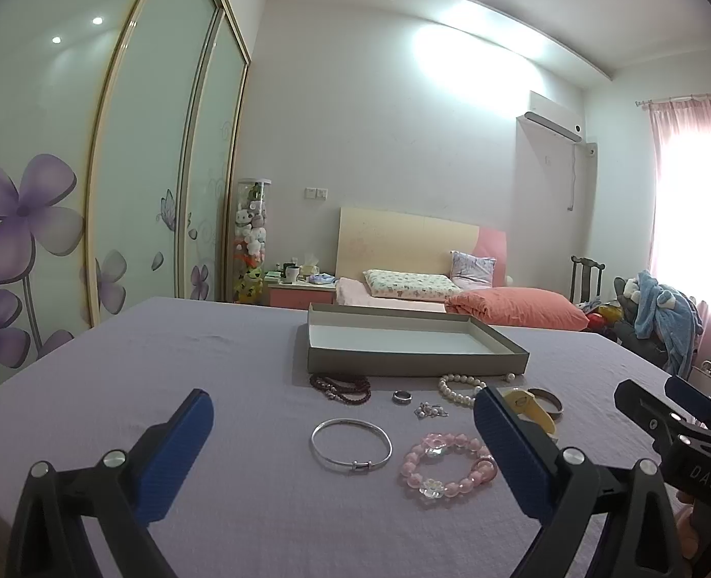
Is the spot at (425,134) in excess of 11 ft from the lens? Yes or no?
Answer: No
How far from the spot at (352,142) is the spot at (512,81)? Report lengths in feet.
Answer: 6 ft
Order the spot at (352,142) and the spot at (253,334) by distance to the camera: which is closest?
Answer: The spot at (253,334)
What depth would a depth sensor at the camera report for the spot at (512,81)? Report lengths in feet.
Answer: 8 ft
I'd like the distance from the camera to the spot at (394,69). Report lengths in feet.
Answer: 7 ft
